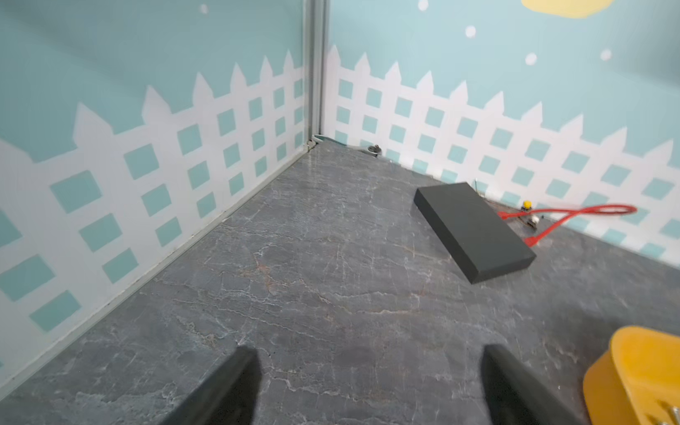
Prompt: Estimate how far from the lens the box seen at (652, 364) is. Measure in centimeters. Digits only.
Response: 24.1

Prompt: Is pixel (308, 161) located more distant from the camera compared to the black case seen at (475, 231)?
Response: yes

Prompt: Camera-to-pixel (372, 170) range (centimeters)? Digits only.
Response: 49.6

